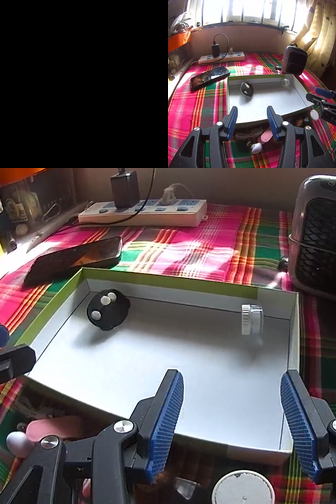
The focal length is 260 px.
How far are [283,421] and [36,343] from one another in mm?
237

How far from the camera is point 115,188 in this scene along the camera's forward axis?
42.1 centimetres

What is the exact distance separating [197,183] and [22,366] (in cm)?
51.6

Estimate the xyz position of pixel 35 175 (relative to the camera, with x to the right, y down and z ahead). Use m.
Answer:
(-0.320, -0.332, 0.439)

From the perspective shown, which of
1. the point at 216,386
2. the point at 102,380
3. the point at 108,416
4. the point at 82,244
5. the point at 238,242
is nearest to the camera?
the point at 108,416

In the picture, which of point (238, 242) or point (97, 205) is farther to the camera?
point (97, 205)

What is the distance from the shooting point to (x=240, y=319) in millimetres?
243

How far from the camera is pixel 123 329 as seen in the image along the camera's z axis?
0.26 metres

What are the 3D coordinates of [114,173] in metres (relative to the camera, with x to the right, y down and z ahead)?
(-0.154, -0.393, 0.547)

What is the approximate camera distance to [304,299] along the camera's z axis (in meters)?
0.25

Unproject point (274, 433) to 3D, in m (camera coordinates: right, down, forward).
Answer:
(0.073, 0.072, 0.165)

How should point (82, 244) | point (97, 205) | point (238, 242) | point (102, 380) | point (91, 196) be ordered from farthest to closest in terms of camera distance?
point (91, 196)
point (97, 205)
point (82, 244)
point (238, 242)
point (102, 380)

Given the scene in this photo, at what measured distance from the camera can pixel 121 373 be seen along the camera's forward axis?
22.5 centimetres

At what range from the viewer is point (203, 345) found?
23.0cm

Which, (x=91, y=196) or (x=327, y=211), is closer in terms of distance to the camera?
(x=327, y=211)

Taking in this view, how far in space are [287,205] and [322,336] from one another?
1.223ft

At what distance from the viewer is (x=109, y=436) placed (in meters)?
0.08

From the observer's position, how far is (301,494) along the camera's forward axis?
133mm

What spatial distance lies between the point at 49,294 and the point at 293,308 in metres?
0.30

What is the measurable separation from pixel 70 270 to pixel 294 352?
310 mm

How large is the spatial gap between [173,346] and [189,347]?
1.5cm

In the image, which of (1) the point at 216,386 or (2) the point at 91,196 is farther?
(2) the point at 91,196

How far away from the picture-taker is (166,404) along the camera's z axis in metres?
0.10
